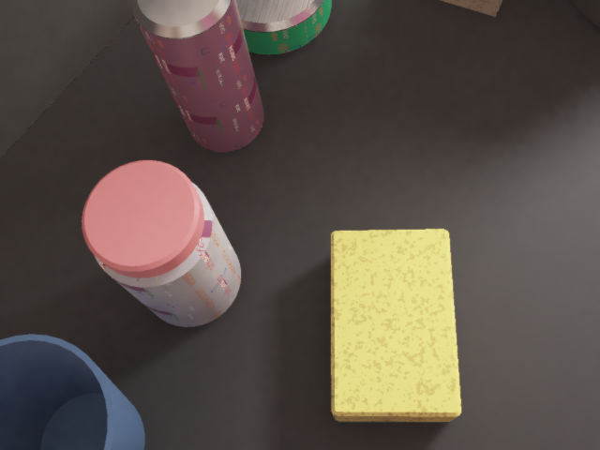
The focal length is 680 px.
camera range gap the can located at x=205, y=67 over the jar located at x=162, y=242 (centimetres)	5.0
the spot at pixel x=337, y=395 depth estimate (centimetres)	35.9
nearest pick (the sponge located at x=393, y=327, the spot at pixel x=14, y=55)	sponge located at x=393, y=327
